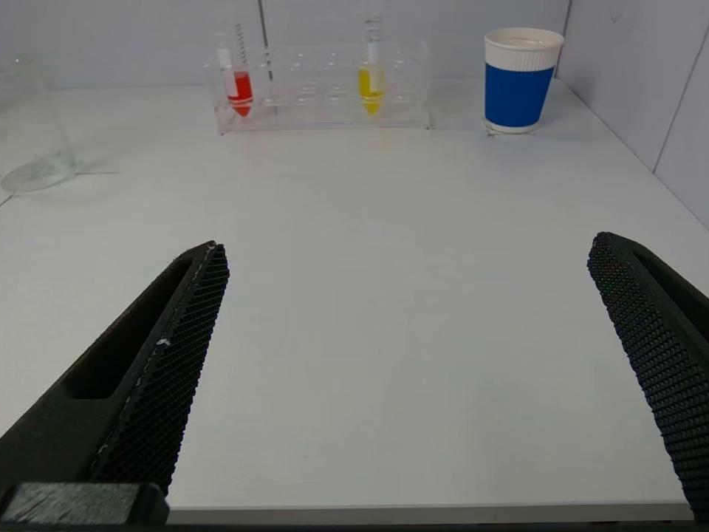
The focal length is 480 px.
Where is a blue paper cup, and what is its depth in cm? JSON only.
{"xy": [523, 49], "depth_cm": 45.3}
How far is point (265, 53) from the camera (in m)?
0.65
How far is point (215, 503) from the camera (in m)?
0.21
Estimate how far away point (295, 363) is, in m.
0.27
